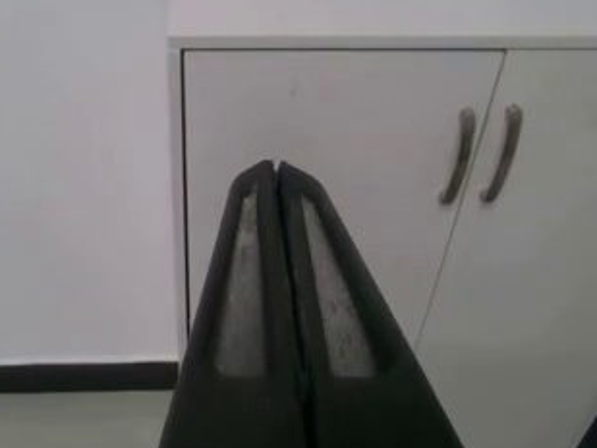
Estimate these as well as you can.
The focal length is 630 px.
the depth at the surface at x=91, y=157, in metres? Depth: 0.747 metres.
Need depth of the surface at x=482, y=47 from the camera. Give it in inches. It's roughly 17.7 inches from the lens.
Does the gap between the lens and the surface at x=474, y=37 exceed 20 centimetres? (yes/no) yes
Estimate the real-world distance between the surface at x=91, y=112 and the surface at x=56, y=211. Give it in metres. It comes to 0.155 metres.
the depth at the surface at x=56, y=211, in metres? Its depth is about 0.788 metres.
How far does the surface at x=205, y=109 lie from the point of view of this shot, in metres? I'd estimate 0.436 metres.
